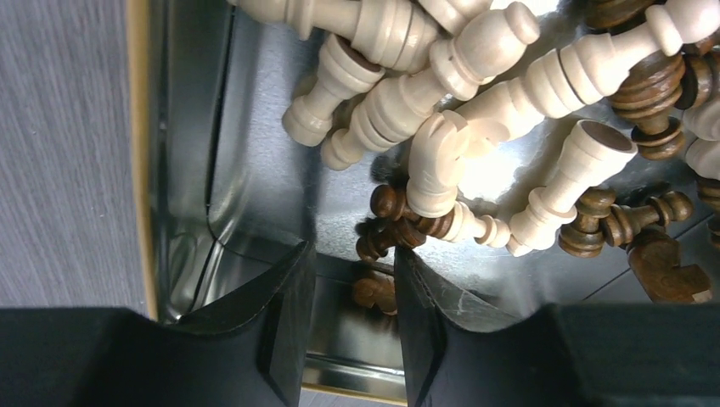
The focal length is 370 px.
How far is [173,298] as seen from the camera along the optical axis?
118mm

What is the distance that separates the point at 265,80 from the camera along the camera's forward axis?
0.365 ft

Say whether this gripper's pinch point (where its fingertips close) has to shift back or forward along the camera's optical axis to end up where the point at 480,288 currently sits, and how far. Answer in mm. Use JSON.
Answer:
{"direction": "forward", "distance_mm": 31}

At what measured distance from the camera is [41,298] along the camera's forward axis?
0.682ft

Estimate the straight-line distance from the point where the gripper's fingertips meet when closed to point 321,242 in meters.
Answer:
0.018

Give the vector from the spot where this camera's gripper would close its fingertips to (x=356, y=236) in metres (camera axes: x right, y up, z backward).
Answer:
(0.002, 0.005, -0.008)

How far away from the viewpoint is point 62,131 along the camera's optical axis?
5.14 inches

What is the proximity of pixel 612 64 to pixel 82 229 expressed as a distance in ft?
0.681

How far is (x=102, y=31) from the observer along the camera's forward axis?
0.350ft

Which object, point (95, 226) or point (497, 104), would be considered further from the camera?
point (95, 226)

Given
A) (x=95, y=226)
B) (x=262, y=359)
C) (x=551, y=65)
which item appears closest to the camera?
(x=262, y=359)

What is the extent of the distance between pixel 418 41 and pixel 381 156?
48 mm

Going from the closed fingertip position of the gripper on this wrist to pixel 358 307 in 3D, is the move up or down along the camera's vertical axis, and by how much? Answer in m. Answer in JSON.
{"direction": "down", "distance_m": 0.029}

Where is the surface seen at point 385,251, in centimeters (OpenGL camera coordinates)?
(1.0, -1.9, -15.1)

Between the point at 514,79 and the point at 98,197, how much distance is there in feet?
0.537

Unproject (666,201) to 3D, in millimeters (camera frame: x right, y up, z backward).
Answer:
(107, 1, -126)

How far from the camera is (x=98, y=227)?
0.165m

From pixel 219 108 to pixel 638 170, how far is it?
0.471ft

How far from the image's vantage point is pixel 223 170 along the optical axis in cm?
13.5

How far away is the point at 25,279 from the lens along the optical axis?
7.71 inches

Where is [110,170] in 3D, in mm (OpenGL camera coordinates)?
(-98, 13, -143)

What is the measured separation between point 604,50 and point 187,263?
5.48 inches

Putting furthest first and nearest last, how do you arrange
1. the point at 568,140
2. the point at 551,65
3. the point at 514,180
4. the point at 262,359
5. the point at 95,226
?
the point at 95,226 → the point at 514,180 → the point at 568,140 → the point at 551,65 → the point at 262,359

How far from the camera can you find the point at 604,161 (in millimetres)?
105

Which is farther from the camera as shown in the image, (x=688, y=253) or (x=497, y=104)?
(x=688, y=253)

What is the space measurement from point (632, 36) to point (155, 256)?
120mm
